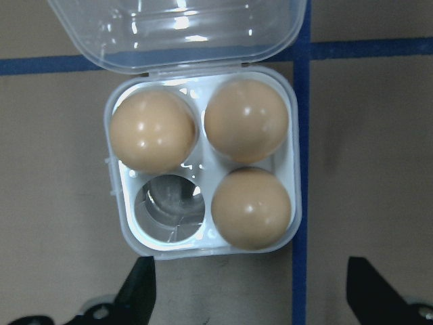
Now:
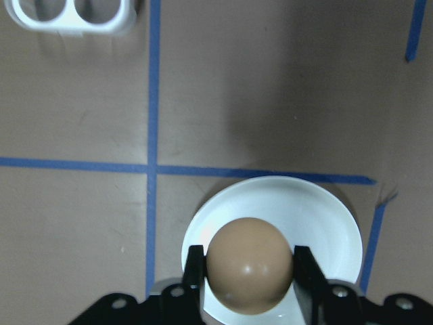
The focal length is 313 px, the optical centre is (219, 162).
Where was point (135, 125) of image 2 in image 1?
out of view
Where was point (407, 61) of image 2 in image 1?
out of view
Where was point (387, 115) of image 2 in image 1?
out of view
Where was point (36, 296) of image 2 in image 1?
out of view
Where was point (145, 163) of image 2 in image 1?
out of view
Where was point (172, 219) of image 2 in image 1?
out of view
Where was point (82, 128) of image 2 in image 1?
out of view
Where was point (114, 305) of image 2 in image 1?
on the gripper
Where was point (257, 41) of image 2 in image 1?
out of view
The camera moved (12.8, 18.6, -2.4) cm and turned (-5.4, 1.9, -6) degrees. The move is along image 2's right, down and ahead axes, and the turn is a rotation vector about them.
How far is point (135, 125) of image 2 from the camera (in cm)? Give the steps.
Same point in image 1: out of view, so can't triangulate
Depth ≈ 27.9 cm
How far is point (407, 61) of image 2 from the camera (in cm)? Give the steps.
Same point in image 1: out of view, so can't triangulate
Depth ≈ 26.0 cm
